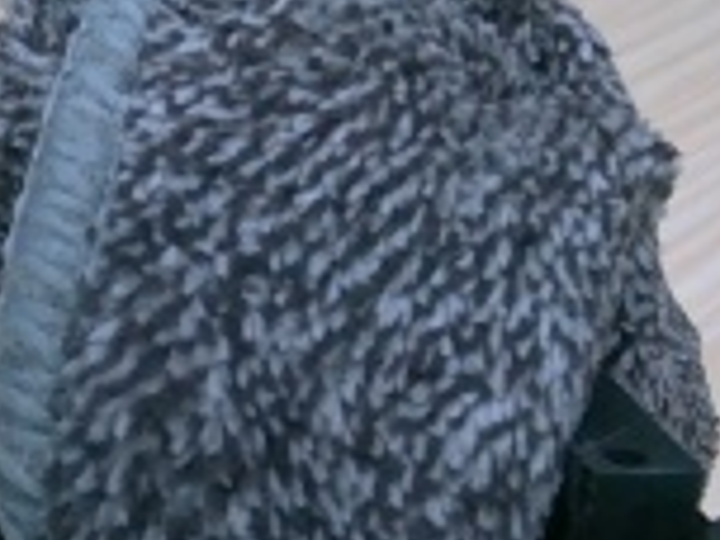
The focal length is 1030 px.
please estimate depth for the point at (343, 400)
I'd say 0.072 metres.
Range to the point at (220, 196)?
The point at (220, 196) sits about 0.072 metres away.
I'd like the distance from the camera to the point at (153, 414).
About 0.067 metres from the camera.
